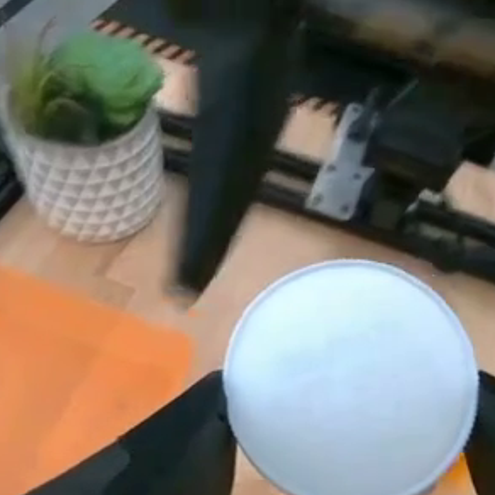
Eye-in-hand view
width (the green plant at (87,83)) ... 4.5in.
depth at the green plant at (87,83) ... 17.2in.
